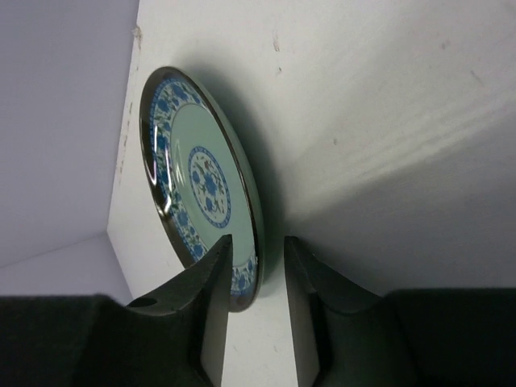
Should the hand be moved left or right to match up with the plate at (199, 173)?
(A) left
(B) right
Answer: A
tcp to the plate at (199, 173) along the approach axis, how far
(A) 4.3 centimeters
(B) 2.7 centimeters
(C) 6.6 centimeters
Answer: C
